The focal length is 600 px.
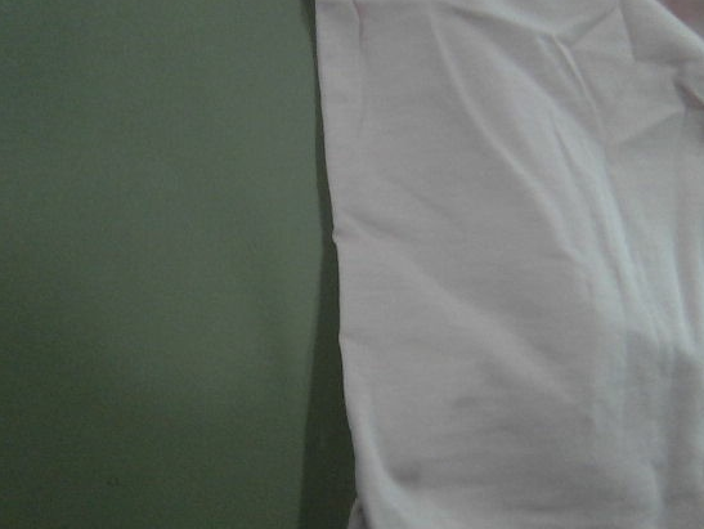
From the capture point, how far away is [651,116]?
0.695 feet

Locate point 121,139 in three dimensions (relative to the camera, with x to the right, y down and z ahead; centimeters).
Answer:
(-7.1, -3.9, 18.4)

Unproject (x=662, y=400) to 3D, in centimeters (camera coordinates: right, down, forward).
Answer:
(10.0, 4.4, 19.2)

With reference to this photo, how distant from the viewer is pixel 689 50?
0.719 ft

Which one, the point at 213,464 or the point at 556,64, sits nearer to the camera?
the point at 213,464

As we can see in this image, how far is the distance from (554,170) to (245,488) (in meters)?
0.140

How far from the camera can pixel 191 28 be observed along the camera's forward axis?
195 millimetres

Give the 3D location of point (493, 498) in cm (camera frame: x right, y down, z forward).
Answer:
(4.2, 6.9, 17.7)

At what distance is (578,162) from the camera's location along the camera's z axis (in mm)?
203

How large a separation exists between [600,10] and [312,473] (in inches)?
7.38

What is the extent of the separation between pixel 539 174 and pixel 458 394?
78mm

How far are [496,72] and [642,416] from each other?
0.123 metres

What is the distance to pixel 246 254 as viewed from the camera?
0.183 meters

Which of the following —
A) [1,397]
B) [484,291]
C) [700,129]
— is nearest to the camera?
[1,397]

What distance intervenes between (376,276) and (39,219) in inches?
3.99

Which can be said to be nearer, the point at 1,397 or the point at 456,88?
the point at 1,397

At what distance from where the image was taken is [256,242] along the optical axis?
18.4 cm

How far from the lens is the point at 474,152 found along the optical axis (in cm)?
19.8

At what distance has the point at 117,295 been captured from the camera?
0.573 ft

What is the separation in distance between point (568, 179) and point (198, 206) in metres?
0.121

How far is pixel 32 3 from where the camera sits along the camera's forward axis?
0.189m

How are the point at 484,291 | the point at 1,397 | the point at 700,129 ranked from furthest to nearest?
the point at 700,129 > the point at 484,291 > the point at 1,397
